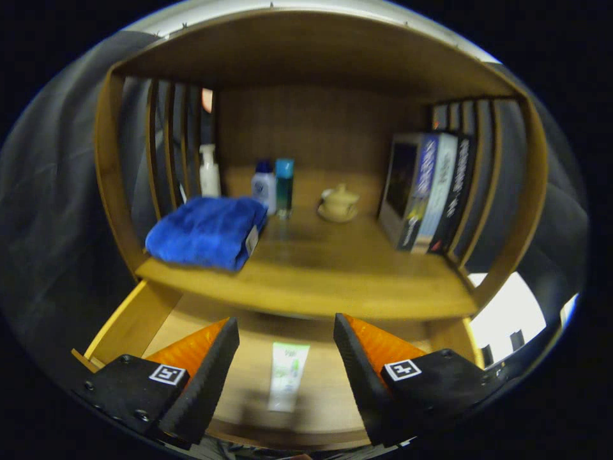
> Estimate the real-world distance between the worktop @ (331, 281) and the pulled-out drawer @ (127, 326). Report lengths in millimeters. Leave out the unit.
343
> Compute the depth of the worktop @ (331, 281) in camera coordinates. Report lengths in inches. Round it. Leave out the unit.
12
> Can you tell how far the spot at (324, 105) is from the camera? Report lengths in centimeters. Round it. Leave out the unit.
43
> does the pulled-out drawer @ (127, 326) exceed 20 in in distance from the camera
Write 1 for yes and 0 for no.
0
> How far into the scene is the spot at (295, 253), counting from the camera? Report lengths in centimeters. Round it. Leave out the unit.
36
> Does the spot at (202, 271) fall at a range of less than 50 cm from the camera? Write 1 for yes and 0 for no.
1
